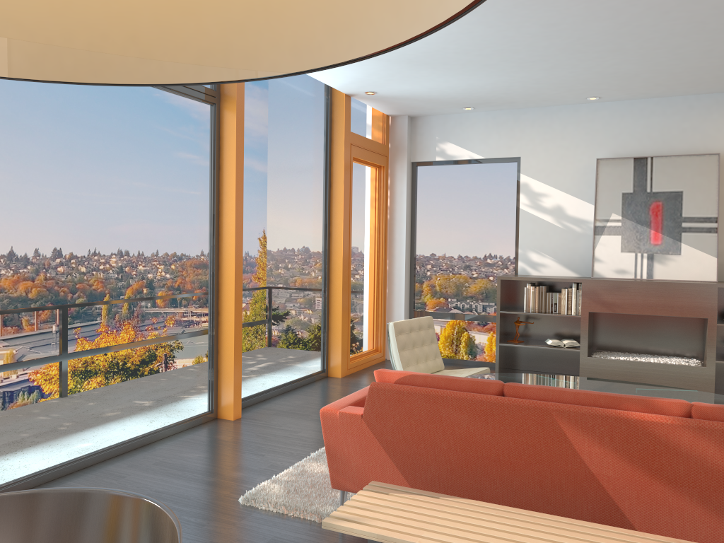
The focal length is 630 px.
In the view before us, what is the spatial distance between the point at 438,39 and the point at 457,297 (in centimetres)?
370

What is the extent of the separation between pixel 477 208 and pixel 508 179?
20.0 inches

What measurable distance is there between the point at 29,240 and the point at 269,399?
287cm

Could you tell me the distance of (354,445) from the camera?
3178 mm

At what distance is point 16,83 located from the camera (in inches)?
142

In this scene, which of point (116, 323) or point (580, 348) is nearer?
point (116, 323)

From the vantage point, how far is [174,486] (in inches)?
149

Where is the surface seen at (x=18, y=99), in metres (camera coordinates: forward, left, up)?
(3.62, 1.98, 0.96)

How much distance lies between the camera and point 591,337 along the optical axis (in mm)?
6584

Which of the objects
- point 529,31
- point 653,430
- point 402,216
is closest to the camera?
point 653,430

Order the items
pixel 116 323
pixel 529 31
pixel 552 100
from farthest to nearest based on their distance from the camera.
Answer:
pixel 552 100 → pixel 529 31 → pixel 116 323

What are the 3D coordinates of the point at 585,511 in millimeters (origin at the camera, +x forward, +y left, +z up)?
(2732, -975, -1070)

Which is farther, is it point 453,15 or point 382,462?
point 382,462

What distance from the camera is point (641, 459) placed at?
102 inches

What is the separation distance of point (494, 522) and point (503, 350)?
4775mm

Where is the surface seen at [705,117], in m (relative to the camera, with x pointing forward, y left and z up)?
(6.68, -3.66, 1.58)

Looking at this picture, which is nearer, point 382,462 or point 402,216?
point 382,462

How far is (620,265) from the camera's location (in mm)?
6746

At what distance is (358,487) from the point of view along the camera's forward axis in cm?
323

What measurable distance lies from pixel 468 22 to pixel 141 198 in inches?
107

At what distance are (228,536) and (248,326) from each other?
8.93 feet

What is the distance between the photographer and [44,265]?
12.5 ft

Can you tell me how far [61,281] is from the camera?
12.8 feet
